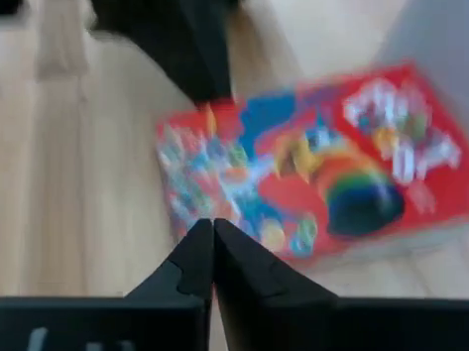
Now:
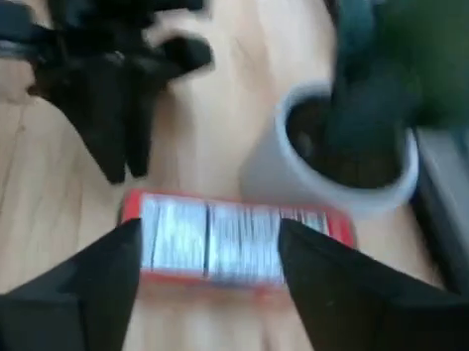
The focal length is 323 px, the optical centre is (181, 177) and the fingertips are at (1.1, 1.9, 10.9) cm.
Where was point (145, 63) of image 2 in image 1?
out of view
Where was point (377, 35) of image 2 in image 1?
out of view
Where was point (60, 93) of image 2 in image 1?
[129, 20]
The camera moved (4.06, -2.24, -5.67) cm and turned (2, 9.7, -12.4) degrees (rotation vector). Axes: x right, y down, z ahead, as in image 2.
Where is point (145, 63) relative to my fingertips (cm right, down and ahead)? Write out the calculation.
In image 1: out of view, so can't triangulate
Estimated depth ≈ 21.1 cm
Right of the camera = (x − centre x) × depth ÷ focal length = (145 − 181) × 21.1 ÷ 323 = -2.4 cm
Down from the camera = (y − centre y) × depth ÷ focal length = (63 − 177) × 21.1 ÷ 323 = -7.4 cm
From the fingertips = (right, down, depth) − fingertips = (-2.4, -7.4, 21.1) − (1.1, 1.9, 10.9) = (-3.5, -9.3, 10.2) cm
If I closed now, would that point be between the fingertips? no
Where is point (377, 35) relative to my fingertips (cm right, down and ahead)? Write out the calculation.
In image 1: out of view, so can't triangulate
Estimated depth ≈ 15.8 cm
Right of the camera ≈ 9.7 cm
Down from the camera ≈ -7.1 cm
From the fingertips = (right, down, depth) − fingertips = (9.7, -7.1, 15.8) − (1.1, 1.9, 10.9) = (8.6, -9.0, 4.9) cm
If I closed now, would that point be between the fingertips? no
